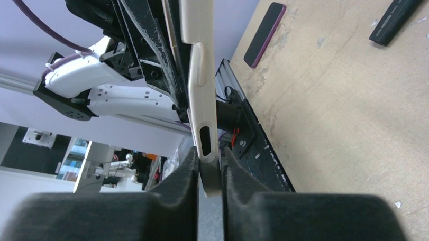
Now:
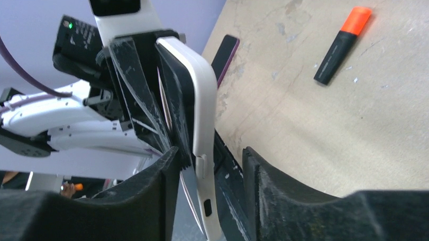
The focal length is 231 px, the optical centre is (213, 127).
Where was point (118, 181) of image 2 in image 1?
[163, 158]
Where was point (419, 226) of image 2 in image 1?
on the gripper
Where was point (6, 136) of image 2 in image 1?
[49, 96]
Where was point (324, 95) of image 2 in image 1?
[381, 59]
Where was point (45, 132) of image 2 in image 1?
[84, 95]
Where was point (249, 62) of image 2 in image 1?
[294, 30]
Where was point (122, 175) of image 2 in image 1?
[166, 152]
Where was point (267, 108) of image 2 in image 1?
[309, 80]
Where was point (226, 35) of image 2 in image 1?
[272, 3]
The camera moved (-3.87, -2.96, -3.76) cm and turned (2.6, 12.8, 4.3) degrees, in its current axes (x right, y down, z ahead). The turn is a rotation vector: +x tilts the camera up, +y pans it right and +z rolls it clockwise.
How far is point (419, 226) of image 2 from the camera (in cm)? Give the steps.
Match in image 1: it moves with the camera, so can't triangulate
Depth: about 3.1 cm
